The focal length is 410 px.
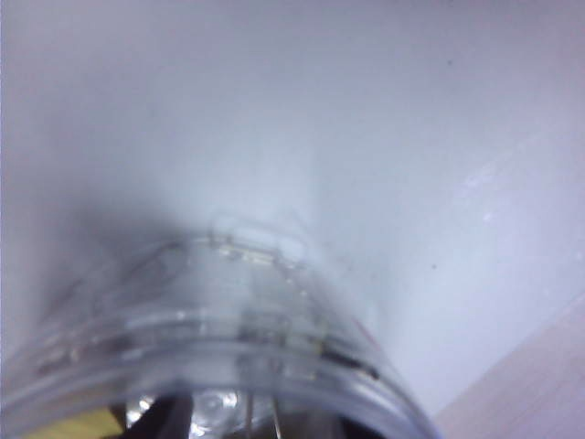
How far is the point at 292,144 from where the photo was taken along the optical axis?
112 millimetres

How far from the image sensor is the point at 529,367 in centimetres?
14.1

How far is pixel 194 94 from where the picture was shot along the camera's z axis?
4.16 inches

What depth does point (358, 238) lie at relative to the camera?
4.76 inches

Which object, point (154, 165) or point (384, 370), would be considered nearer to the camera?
point (154, 165)

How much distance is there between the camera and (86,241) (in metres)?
0.108

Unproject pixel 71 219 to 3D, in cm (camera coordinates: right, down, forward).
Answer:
(-5.8, 0.0, 10.7)

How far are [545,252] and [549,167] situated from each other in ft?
0.089

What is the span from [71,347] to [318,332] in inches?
2.66

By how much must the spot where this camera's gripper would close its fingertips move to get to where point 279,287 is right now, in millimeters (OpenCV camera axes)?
(3, -19, 25)

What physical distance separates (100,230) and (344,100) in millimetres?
73

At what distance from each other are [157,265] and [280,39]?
0.068 metres

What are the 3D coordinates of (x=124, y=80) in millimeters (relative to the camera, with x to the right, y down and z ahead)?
(-43, -34, 102)

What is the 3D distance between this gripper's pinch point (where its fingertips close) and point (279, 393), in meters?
0.027

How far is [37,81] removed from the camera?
99mm

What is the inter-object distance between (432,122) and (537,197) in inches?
1.66

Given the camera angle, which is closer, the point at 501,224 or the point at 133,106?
the point at 133,106

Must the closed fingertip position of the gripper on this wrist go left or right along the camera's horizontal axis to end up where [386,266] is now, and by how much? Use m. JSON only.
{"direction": "right", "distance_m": 0.035}

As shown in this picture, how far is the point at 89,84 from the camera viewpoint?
0.332 ft

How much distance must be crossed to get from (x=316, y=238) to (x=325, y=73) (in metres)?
0.045

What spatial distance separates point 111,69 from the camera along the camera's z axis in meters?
0.101

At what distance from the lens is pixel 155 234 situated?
11.1 cm

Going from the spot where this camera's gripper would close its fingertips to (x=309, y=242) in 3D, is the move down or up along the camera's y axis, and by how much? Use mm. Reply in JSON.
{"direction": "up", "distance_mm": 32}

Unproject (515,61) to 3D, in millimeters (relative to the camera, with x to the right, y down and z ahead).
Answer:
(61, -45, 118)
